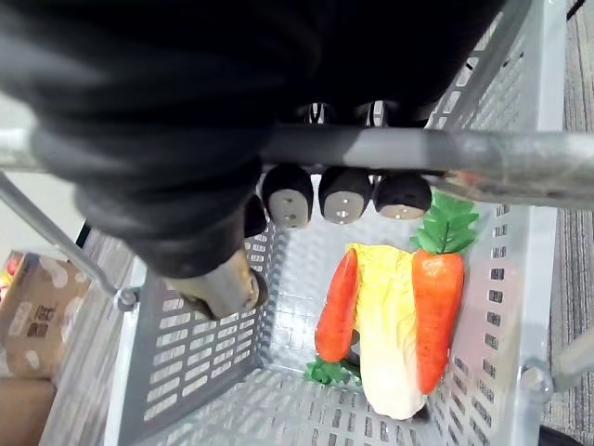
Operator: So which is further, the surface at (x=531, y=378) or the surface at (x=359, y=164)?
Robot: the surface at (x=531, y=378)
Operator: Depth estimate for the surface at (x=414, y=141), please. Report lengths in centimeters.
Robot: 7.1cm
Operator: Guess how far the surface at (x=152, y=395) is from the lens. Report lengths in centimeters.
Robot: 20.6cm
Operator: Where along the depth axis is the surface at (x=545, y=355), counting from the camera (centimeters)?
Robot: 11.8cm
Operator: Which one is closer to the lens, the surface at (x=276, y=252) or the surface at (x=520, y=287), in this image?
Robot: the surface at (x=520, y=287)
Operator: Please compute the straight-line distance between the surface at (x=359, y=164) and the surface at (x=152, y=395). Report lengths in centimeters.
Robot: 22.3cm
Operator: Give me the direct distance from the surface at (x=531, y=378) to the surface at (x=414, y=141). Report lengths in centimeters.
Robot: 11.7cm
